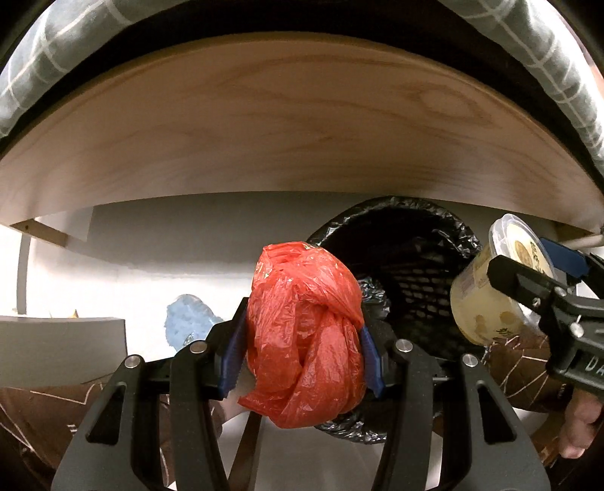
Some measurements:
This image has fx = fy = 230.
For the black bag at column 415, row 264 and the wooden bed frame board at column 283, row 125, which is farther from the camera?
black bag
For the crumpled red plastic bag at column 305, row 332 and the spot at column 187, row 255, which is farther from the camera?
spot at column 187, row 255
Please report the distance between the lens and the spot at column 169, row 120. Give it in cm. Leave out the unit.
11.6
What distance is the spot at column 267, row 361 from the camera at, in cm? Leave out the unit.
7.5
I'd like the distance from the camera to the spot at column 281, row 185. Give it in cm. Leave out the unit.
22.2
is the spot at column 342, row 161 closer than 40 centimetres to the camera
yep
